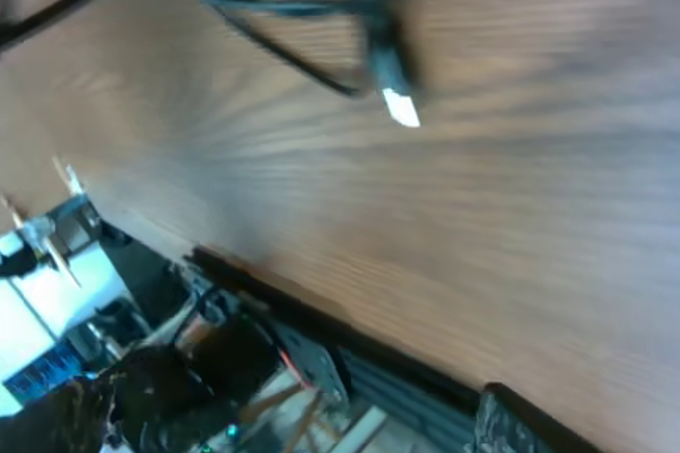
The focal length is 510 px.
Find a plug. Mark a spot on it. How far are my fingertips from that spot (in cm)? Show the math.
Where the fingertips would meet: at (295, 408), depth ≈ 9.5 cm
Plug: at (400, 106), depth ≈ 21.8 cm
Ahead = object depth - fingertip depth = 21.8 - 9.5 = 12.3 cm
Right of the fingertips ≈ 4.5 cm
Down from the fingertips ≈ -8.4 cm
Distance = √(ahead² + right² + down²) = √(12.3² + 4.5² + (-8.4)²) = 15.6 cm
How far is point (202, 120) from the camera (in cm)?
37.9
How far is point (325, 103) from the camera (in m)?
0.260
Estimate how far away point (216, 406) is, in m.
0.402
